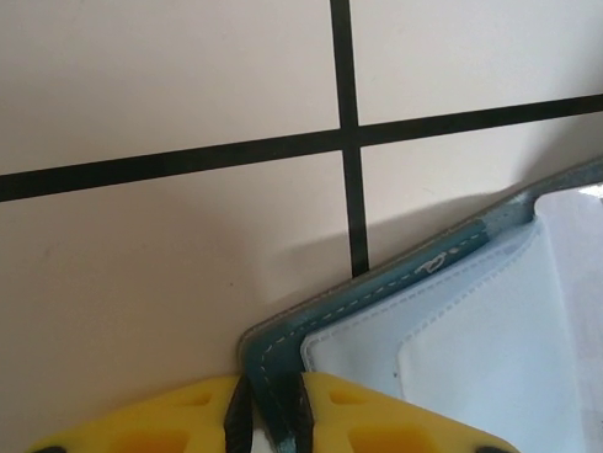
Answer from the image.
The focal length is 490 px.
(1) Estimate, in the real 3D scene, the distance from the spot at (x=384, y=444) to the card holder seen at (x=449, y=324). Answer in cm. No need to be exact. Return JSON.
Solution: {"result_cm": 4}
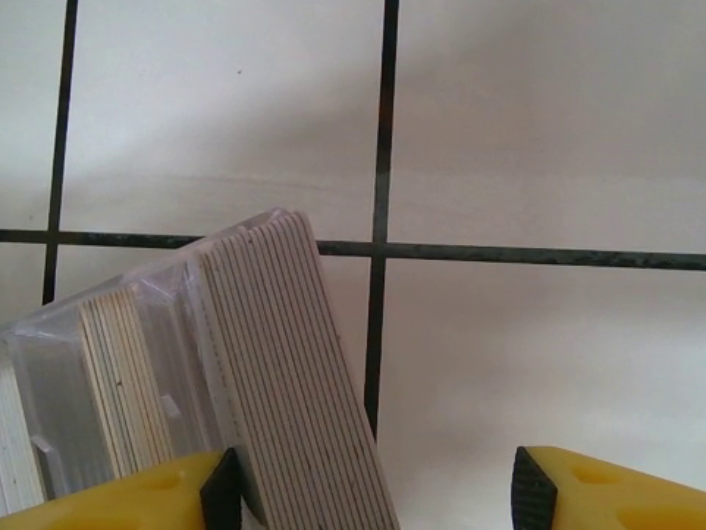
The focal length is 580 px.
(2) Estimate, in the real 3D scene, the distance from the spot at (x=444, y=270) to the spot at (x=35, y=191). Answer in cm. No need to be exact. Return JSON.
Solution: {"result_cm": 13}
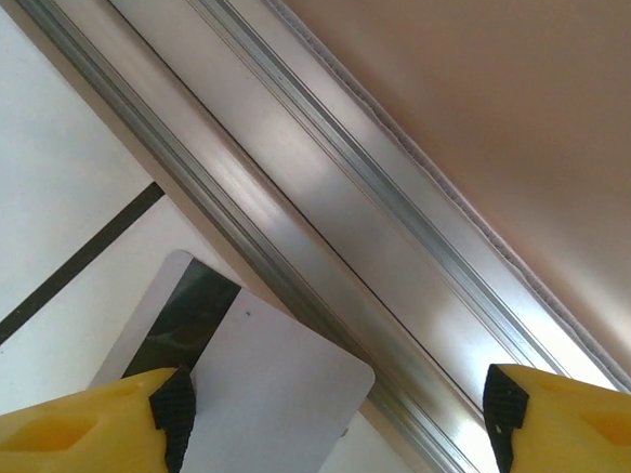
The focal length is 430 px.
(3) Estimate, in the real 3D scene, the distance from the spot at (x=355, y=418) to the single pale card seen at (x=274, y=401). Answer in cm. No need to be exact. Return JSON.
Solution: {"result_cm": 2}
